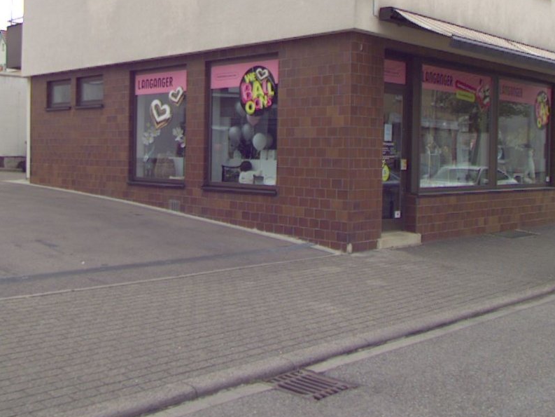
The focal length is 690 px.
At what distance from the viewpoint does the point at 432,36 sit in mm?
11524

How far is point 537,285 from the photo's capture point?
9.03 meters

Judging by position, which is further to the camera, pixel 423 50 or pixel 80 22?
pixel 80 22

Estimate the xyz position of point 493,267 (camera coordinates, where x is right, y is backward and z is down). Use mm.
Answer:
(2811, -9956, 732)

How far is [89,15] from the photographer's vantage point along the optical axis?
14078mm

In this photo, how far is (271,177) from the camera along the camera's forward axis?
11.9 metres

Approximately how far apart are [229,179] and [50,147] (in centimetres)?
562

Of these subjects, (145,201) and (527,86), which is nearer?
(145,201)

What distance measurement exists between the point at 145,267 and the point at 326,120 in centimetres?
396

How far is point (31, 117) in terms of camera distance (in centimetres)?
1608

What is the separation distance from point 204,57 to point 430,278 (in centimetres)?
563

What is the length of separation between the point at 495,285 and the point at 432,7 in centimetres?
478

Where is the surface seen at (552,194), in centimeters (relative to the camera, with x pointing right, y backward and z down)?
(568, -1588, -32)

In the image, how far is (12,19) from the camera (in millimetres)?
17263

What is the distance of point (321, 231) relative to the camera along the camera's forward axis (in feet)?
35.1

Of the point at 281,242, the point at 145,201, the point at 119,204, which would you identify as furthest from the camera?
the point at 145,201

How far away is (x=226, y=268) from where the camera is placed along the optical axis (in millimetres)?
8370

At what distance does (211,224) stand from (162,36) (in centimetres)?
370

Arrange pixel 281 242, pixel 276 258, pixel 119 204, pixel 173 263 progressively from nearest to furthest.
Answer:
1. pixel 173 263
2. pixel 276 258
3. pixel 281 242
4. pixel 119 204

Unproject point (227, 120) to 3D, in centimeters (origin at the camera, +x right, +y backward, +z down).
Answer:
(-94, -1282, -155)

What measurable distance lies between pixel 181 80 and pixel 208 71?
75 cm

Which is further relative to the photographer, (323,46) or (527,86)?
(527,86)

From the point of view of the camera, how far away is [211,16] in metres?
11.8
